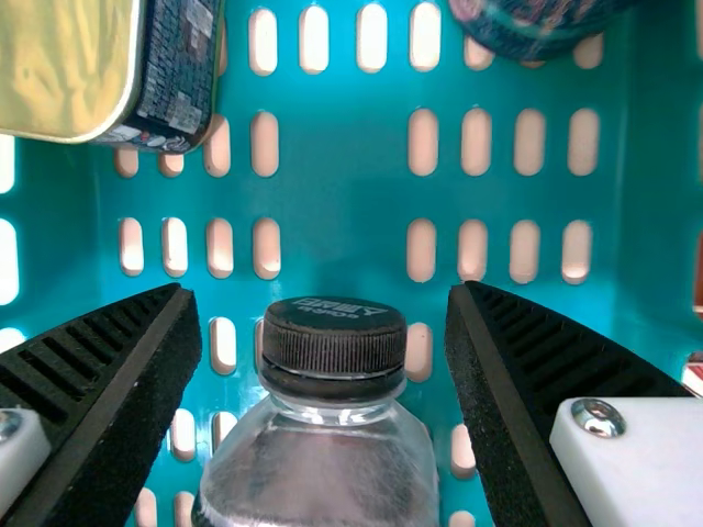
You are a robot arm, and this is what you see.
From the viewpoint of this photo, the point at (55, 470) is 6 cm away.
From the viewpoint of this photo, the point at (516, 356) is 9 cm away.
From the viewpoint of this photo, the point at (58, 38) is 11 cm away.
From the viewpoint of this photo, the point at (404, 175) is 15 cm away.
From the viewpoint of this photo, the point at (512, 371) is 8 cm away.
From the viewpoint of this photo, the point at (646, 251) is 13 cm away.
